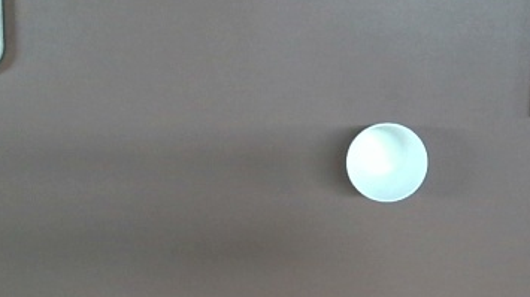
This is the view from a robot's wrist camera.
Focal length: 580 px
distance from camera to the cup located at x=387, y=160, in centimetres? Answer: About 60 cm.
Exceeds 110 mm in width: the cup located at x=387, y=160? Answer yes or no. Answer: No
